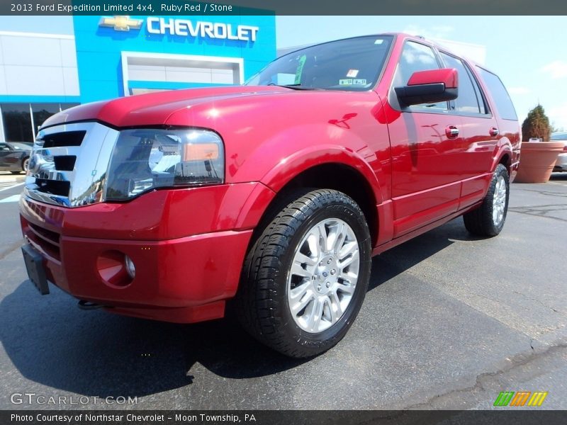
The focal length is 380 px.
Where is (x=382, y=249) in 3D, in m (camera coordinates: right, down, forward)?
(0.66, 0.25, 2.52)

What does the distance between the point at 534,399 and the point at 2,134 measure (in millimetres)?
25366

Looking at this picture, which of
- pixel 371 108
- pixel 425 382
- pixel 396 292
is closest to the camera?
pixel 425 382

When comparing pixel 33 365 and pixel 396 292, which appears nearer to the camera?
pixel 33 365

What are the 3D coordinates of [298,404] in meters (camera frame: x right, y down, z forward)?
(0.06, 0.85, 1.67)

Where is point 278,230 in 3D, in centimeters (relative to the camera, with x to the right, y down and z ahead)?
(-2, 8, 172)

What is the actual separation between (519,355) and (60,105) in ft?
78.9

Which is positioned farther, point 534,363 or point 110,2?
point 110,2

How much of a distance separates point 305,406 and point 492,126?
3465mm

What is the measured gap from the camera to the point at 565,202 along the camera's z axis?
7266mm

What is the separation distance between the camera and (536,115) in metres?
12.4

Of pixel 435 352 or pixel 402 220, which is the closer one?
pixel 435 352

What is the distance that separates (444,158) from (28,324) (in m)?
3.10

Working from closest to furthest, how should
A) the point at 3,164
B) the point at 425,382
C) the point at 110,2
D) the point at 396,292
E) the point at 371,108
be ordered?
the point at 425,382 → the point at 371,108 → the point at 396,292 → the point at 3,164 → the point at 110,2

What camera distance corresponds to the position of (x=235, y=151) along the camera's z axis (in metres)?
1.59

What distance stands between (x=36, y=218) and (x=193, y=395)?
1.12 meters

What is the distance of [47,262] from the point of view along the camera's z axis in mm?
1774

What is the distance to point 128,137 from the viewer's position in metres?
1.57

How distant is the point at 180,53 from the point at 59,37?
7.20 meters

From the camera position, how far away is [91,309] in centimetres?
168

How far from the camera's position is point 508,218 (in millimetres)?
5754

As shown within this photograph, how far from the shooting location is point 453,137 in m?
3.03

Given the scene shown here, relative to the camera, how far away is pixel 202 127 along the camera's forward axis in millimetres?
1544
